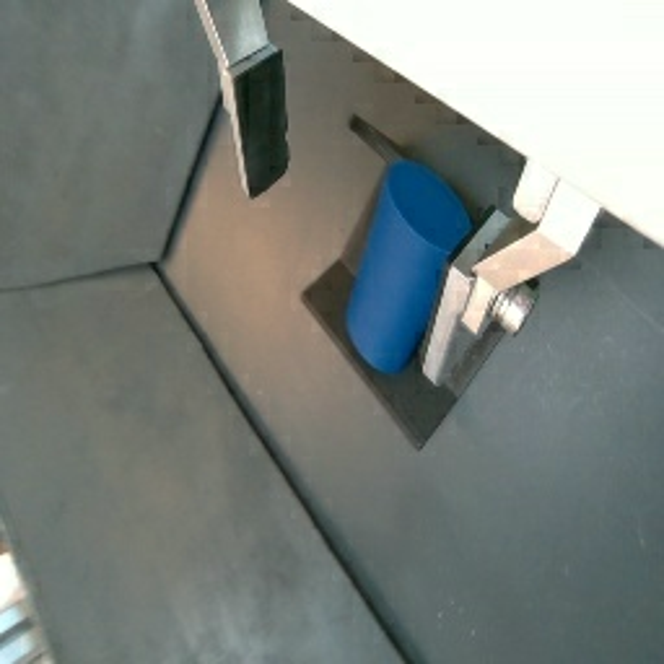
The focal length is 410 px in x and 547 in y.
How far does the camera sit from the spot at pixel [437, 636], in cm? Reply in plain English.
The camera is 30.8 centimetres from the spot at pixel [437, 636].
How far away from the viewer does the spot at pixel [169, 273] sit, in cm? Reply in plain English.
Roughly 43.6 centimetres from the viewpoint.
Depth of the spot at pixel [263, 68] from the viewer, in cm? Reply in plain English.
Depth: 14.0 centimetres.
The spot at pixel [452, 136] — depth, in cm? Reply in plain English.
About 27.5 centimetres.
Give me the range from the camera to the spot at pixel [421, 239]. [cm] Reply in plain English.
I'd estimate 19.9 centimetres.
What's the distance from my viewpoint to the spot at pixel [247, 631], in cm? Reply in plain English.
Maybe 32.0 centimetres.
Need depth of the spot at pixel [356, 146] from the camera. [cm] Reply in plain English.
31.1 centimetres.
